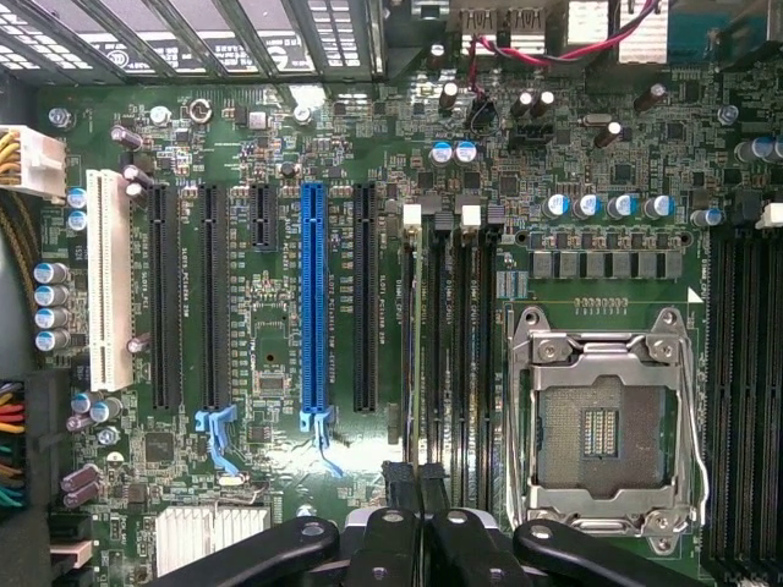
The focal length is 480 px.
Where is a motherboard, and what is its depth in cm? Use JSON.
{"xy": [422, 275], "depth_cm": 19.5}
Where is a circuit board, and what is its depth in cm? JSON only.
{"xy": [602, 274], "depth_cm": 19.2}
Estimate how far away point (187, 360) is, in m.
0.200
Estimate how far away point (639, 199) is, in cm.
19.5
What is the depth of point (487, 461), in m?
0.198
